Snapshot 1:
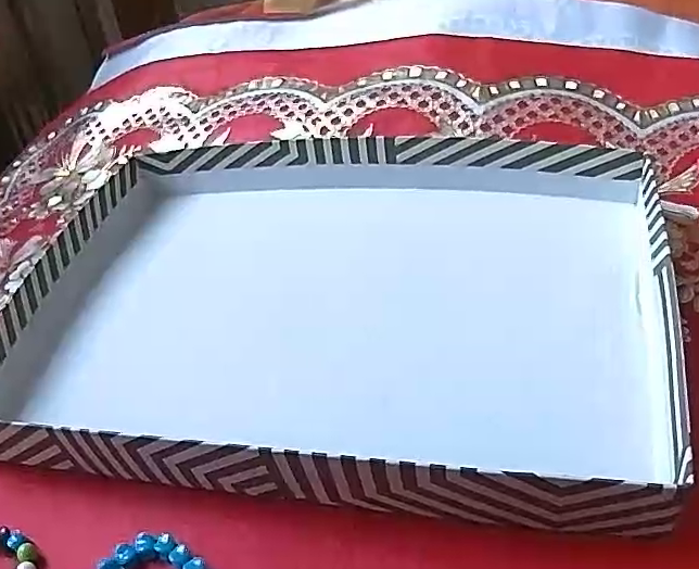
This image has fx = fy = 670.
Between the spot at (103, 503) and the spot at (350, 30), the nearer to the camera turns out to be the spot at (103, 503).
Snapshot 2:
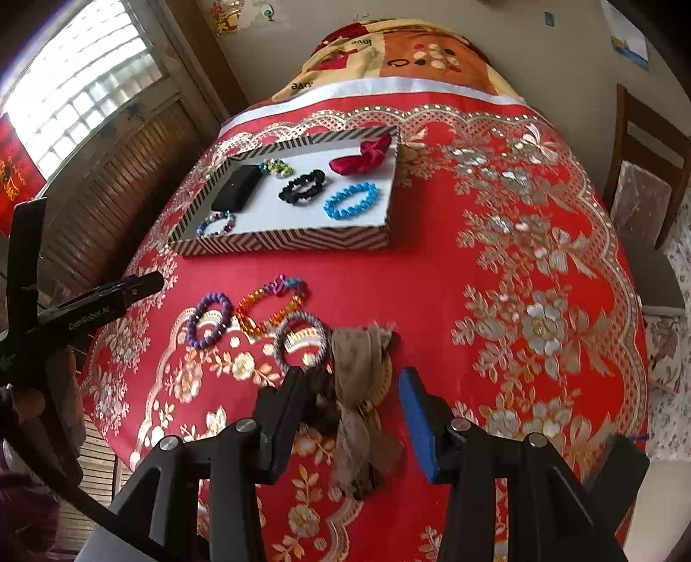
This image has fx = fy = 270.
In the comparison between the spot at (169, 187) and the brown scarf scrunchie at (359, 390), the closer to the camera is the brown scarf scrunchie at (359, 390).
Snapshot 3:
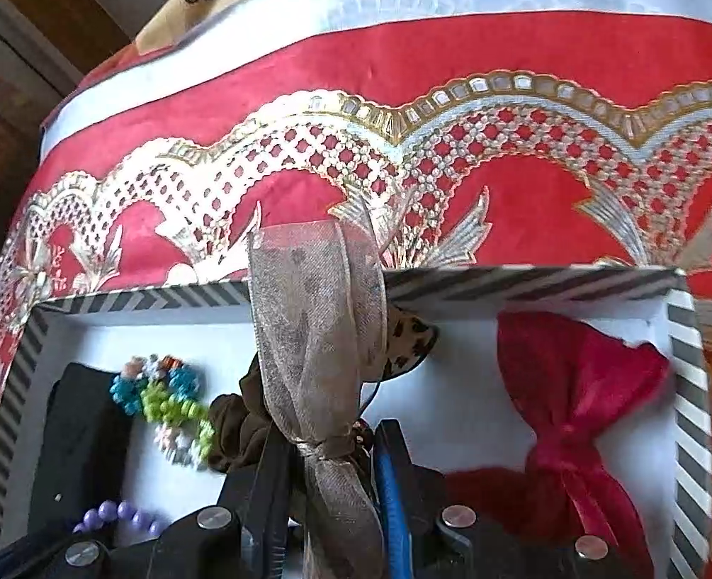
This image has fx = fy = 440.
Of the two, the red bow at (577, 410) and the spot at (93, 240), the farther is the spot at (93, 240).
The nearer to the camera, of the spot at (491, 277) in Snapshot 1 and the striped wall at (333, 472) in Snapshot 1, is the striped wall at (333, 472) in Snapshot 1.
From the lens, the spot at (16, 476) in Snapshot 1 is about 295 millimetres away.
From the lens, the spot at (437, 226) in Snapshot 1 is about 381 millimetres away.
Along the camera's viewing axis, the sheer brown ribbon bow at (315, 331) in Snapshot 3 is 103 millimetres out.
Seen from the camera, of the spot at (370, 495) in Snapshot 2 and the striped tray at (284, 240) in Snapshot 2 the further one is the striped tray at (284, 240) in Snapshot 2.
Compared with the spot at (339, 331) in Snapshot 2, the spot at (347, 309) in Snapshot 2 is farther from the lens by 57 millimetres.
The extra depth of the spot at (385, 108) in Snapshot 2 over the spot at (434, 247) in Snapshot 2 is 127 millimetres.
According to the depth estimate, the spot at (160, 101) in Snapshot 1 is 542 millimetres from the camera.
